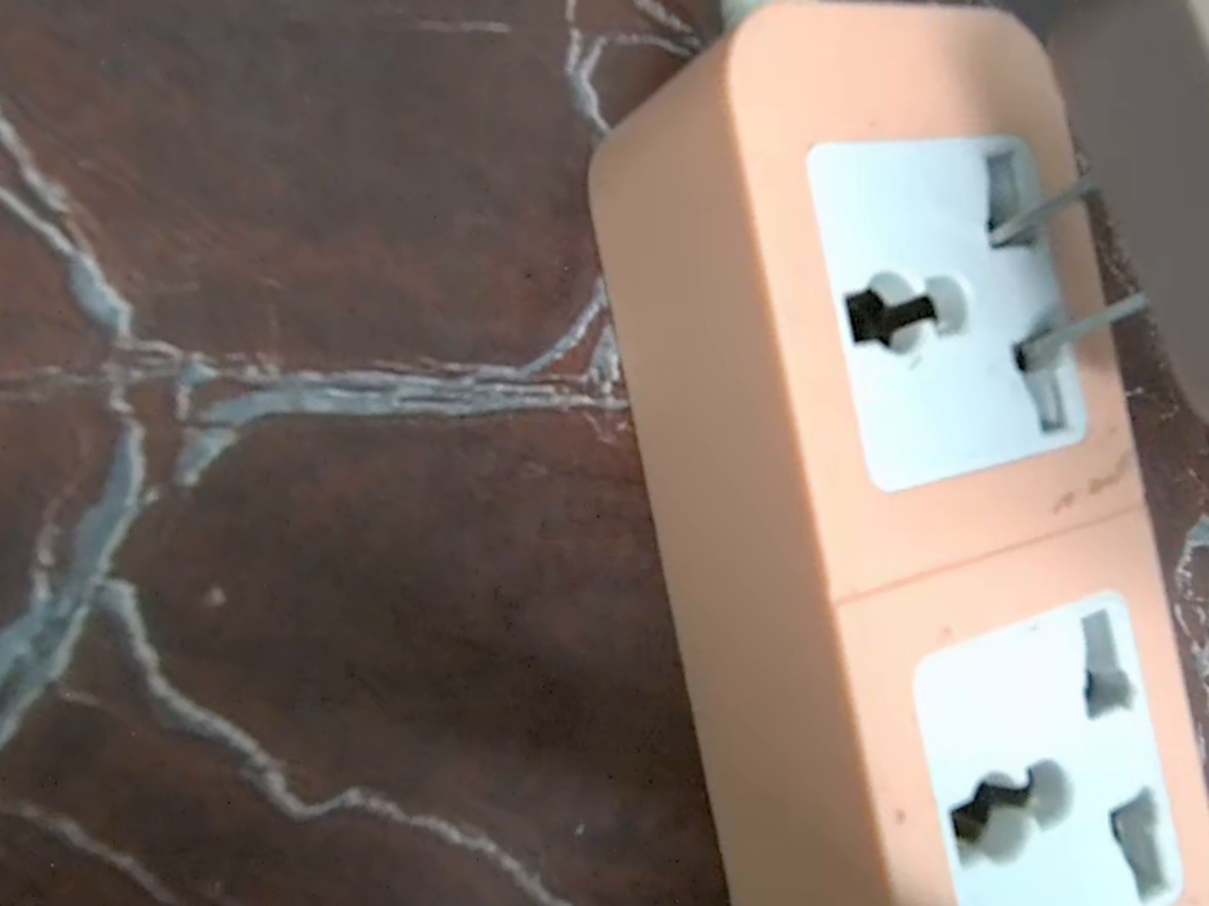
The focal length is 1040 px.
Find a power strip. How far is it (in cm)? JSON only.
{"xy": [911, 562], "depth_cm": 10.5}
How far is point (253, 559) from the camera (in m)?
0.10
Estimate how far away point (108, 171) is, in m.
0.10
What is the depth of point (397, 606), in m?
0.11
